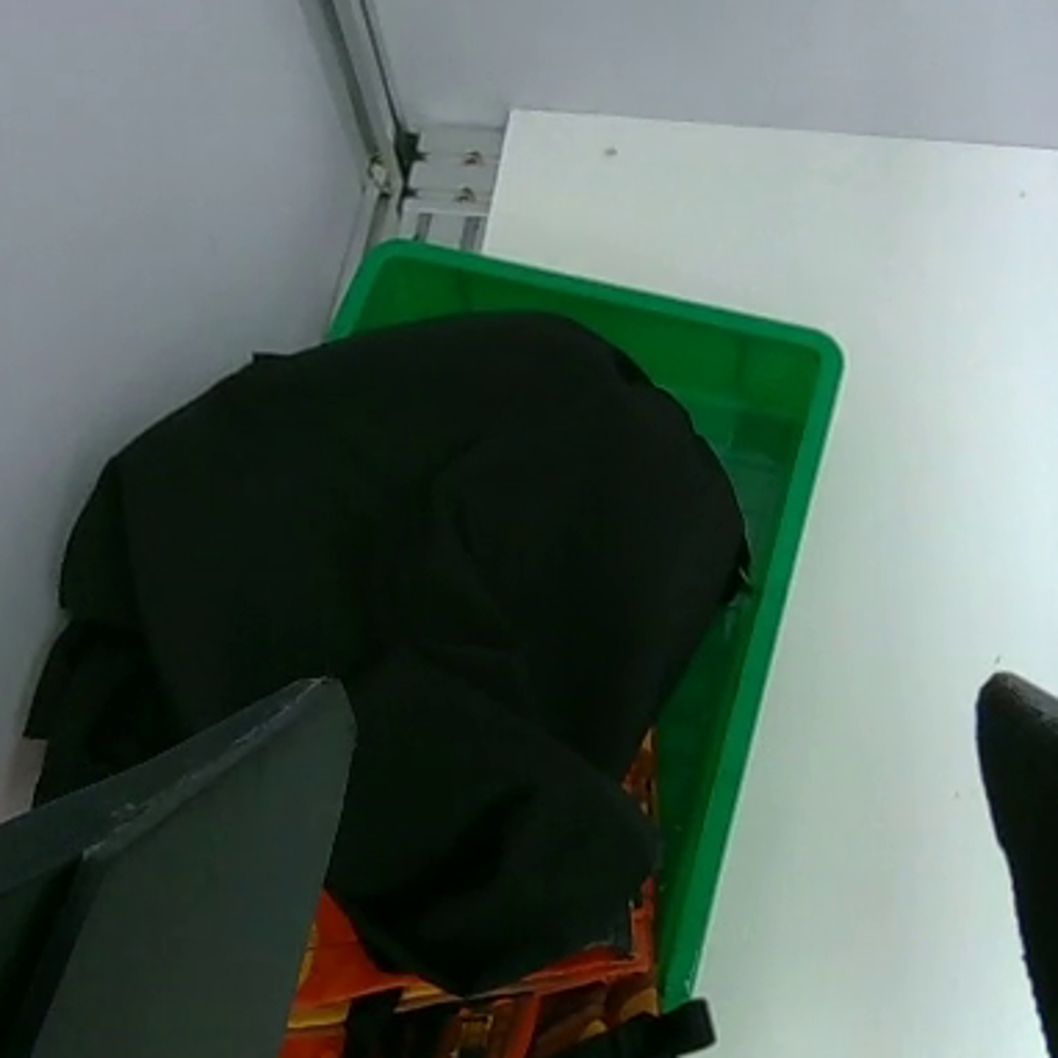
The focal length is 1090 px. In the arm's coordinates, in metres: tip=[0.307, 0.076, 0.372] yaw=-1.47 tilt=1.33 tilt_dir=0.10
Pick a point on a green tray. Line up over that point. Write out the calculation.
Green tray: at (757, 380)
Where the gripper would land: (663, 958)
Offset right in the image ≈ 0.047 m
Offset up in the image ≈ 0.281 m
Image right, in the arm's axes = (cos(yaw), sin(yaw)) = (cos(-1.47), sin(-1.47)) = (0.101, -0.995)
Image up, in the arm's axes = (-sin(yaw), cos(yaw)) = (0.995, 0.101)
Move = offset right * image right + offset up * image up = 0.047 * (0.101, -0.995) + 0.281 * (0.995, 0.101) = (0.284, -0.018) m
Target = tip + move = (0.307, 0.076) + (0.284, -0.018) = (0.591, 0.058) m
Distance to move = sqrt(0.284^2 + (-0.018)^2) = 0.285 m
Lined up before moving (within 0.02 m)? 0.285 >= 0.02, so no
